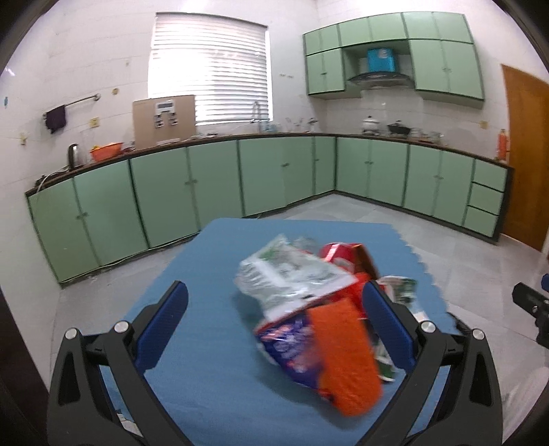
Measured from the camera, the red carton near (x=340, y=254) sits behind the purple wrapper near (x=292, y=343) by 115 mm.
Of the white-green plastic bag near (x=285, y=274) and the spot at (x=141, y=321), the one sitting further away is the white-green plastic bag near (x=285, y=274).
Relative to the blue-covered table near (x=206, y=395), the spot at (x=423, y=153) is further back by 1431 mm.
